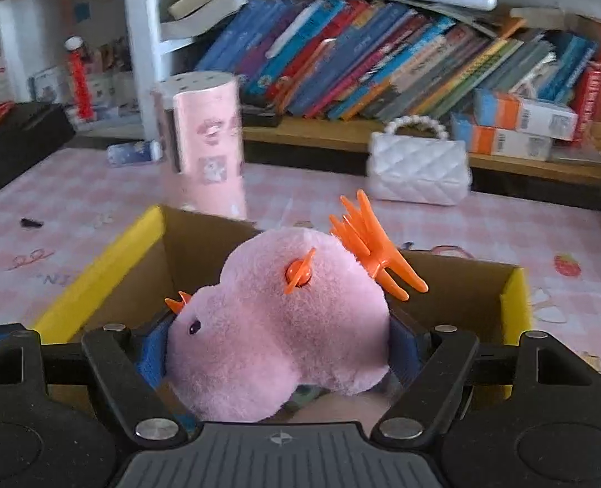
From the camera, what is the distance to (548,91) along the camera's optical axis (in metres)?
0.504

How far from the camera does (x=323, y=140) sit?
572mm

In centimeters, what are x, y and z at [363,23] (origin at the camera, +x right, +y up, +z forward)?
(9.3, 30.6, 52.0)

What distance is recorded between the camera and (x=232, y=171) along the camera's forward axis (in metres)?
0.403

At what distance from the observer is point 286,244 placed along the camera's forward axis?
0.373 ft

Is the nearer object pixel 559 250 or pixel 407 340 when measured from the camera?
pixel 407 340

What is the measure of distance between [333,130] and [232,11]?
0.743 ft

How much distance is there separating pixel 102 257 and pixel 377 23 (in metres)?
0.484

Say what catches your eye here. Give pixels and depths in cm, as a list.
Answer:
- pink plush toy (282, 324): 10.8 cm

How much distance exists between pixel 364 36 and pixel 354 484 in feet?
1.919

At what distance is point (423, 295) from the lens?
24.5 centimetres

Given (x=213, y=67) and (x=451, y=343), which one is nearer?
(x=451, y=343)

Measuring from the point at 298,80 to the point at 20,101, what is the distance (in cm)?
62.6

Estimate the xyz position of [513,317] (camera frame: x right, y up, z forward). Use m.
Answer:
(0.116, -0.042, 0.204)

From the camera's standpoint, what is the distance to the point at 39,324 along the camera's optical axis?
179 mm

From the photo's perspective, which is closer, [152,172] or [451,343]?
[451,343]

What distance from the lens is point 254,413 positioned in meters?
0.105

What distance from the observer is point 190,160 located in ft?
1.226
